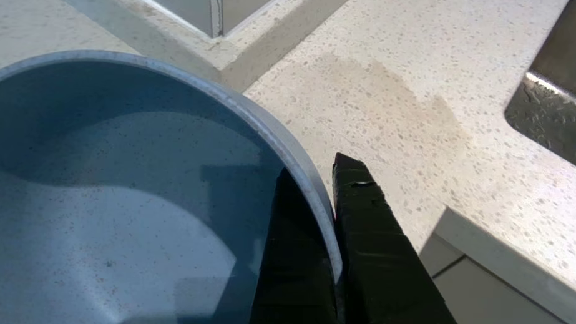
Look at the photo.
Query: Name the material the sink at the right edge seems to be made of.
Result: Shiny metal, likely stainless steel
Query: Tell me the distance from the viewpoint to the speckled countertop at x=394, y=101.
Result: 35.0 cm.
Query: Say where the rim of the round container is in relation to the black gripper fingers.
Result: The rim is between the two black gripper fingers.
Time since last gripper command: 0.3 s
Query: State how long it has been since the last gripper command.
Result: 0.3 s
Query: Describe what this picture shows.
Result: A black gripper holds the rim of a blue-grey bowl above a pale speckled countertop, with part of a metal sink at the right edge.
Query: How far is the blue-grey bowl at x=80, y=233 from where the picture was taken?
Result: 16.8 cm.
